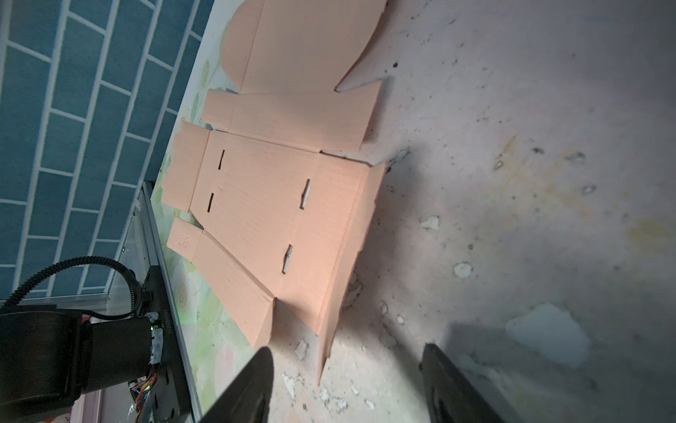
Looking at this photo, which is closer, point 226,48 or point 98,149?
point 226,48

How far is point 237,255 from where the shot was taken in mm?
214

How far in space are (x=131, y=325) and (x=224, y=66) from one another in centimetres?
29.8

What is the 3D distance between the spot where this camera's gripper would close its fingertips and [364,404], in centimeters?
4.6

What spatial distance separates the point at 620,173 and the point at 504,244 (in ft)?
0.13

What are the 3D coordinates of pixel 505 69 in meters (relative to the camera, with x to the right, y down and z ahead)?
(0.067, -0.059, 0.100)

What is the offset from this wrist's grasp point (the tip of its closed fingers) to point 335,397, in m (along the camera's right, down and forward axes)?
(-0.004, 0.040, 0.037)

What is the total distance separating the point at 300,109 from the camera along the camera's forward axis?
0.18m

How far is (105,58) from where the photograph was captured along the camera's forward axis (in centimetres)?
35.2

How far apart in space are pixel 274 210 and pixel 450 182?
0.13 m

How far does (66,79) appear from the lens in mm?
341

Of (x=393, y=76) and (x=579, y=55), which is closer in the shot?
(x=579, y=55)

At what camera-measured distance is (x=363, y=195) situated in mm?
129

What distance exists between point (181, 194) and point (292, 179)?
19.5 cm

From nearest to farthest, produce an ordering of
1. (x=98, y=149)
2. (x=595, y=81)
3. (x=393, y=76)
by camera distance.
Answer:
(x=595, y=81) < (x=393, y=76) < (x=98, y=149)

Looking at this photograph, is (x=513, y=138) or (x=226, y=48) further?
(x=226, y=48)

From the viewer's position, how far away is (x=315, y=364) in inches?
5.65

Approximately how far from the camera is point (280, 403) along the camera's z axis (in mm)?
158

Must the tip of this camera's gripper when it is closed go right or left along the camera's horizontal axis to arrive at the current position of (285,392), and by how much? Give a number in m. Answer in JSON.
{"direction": "left", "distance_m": 0.037}

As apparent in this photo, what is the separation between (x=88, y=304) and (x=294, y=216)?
2.098 feet

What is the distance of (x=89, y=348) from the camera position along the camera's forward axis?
23.7cm

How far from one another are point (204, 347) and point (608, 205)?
29.7cm

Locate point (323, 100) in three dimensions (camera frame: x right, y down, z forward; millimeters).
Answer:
(-14, -78, 166)

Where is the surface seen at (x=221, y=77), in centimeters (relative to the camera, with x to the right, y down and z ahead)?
(-14.8, -16.3, 28.8)

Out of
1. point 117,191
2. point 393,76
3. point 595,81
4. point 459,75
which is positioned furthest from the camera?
point 117,191

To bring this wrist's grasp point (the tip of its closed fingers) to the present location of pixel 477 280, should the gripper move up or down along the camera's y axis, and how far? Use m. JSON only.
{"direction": "up", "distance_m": 0.028}

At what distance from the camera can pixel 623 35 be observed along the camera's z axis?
0.08 metres
